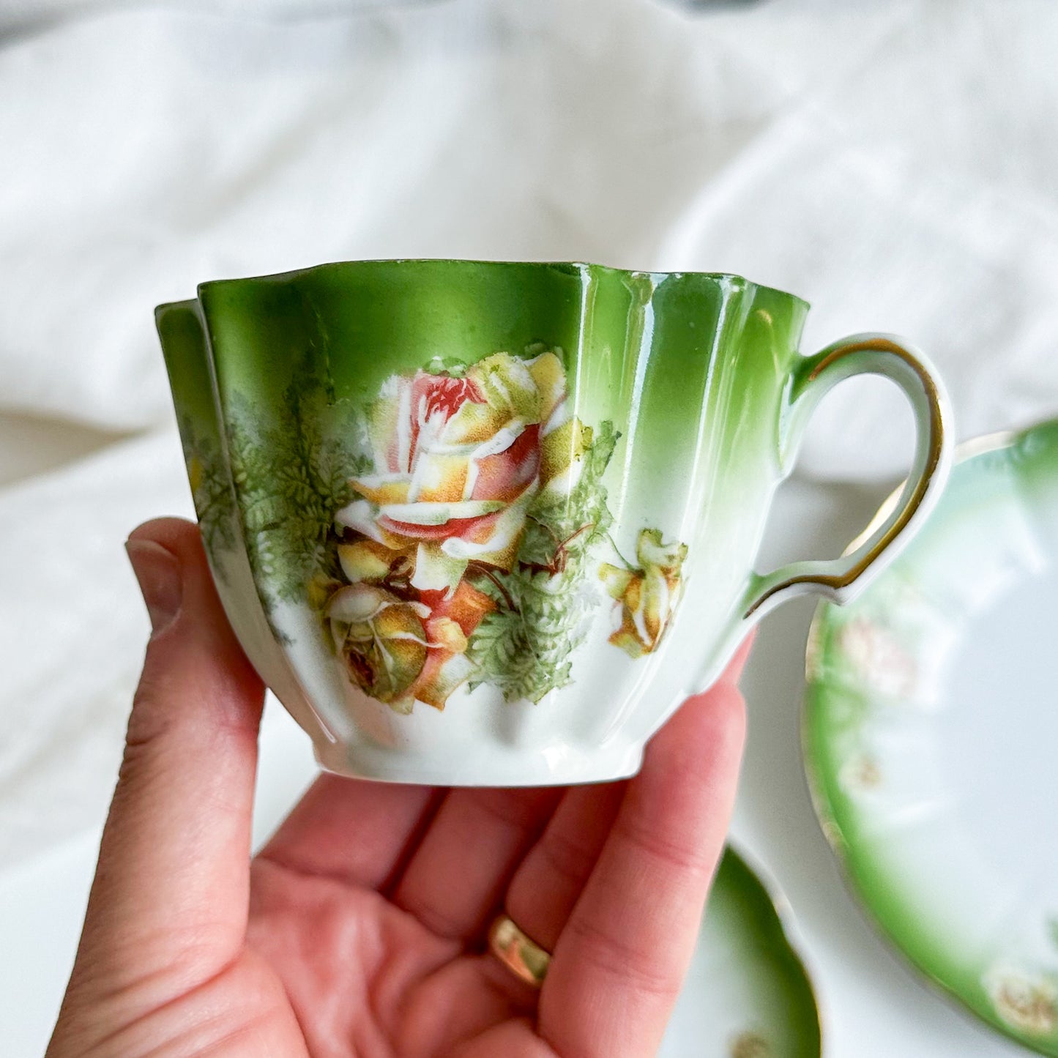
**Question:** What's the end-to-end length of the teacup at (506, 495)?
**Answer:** 8.8 cm.

